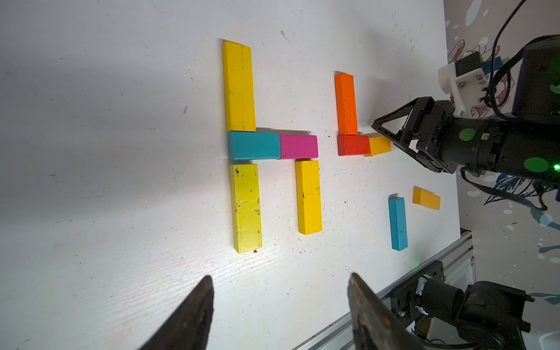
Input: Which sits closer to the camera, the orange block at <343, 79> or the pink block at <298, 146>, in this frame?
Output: pink block
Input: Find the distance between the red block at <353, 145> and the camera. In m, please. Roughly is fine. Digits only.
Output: 0.30
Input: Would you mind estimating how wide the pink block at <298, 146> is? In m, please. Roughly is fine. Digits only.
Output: 0.03
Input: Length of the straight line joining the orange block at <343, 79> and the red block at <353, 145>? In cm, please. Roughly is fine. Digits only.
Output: 9
